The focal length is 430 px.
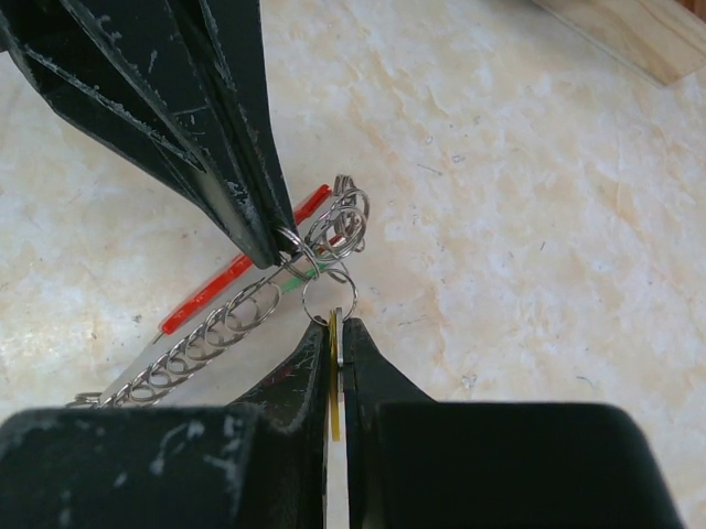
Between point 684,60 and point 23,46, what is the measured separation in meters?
0.456

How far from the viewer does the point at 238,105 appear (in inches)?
3.95

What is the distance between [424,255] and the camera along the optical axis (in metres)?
0.286

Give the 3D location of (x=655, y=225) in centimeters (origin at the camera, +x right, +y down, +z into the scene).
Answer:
(25.7, -3.6, 36.2)

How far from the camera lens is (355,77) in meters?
0.290

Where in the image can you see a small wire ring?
(331, 293)

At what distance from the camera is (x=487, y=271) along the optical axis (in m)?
0.300

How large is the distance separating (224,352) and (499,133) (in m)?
0.248

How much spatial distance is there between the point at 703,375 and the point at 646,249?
4.47 inches

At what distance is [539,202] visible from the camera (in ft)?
1.066

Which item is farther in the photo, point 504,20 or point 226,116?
point 504,20

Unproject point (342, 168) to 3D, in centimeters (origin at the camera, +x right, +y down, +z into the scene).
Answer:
(-0.7, -6.4, 27.7)

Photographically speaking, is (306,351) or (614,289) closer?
(306,351)

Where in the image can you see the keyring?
(210, 342)

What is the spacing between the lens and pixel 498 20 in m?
0.341

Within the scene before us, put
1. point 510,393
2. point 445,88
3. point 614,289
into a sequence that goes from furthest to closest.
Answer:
point 614,289, point 445,88, point 510,393

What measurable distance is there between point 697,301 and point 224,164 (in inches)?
16.51

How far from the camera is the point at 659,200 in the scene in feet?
1.210

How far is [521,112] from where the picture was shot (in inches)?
13.10
